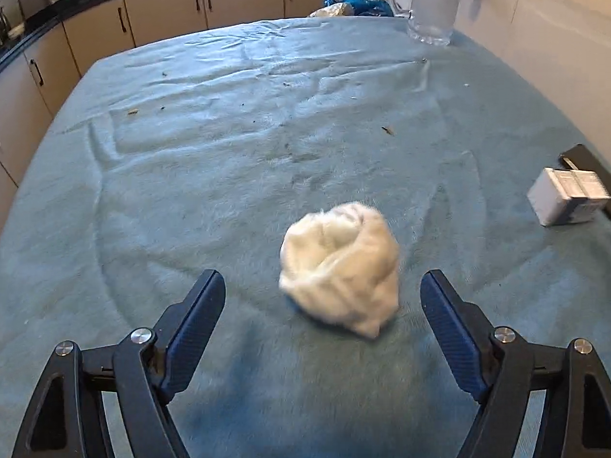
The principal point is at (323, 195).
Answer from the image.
How many inches is the crumpled white tissue ball from the camera along each axis? The axes are x right, y down, z forward; give signed x, y, z.
Answer:
0.3, 1.2, 4.7
